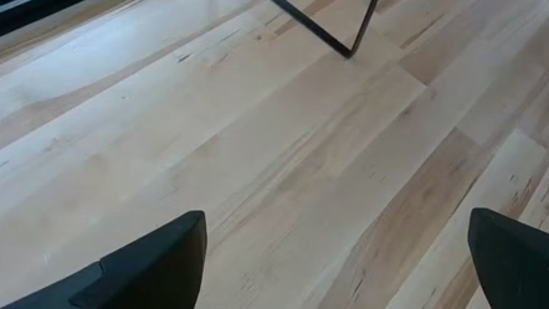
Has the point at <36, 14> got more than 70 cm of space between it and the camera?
No

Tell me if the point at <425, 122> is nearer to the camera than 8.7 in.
No

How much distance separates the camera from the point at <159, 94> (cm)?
33.4 cm, roughly.

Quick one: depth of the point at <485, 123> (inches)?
Looks like 14.5 in.

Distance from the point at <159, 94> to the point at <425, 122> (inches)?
Close to 9.1 in.

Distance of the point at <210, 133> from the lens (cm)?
Roughly 32.2 cm from the viewpoint.

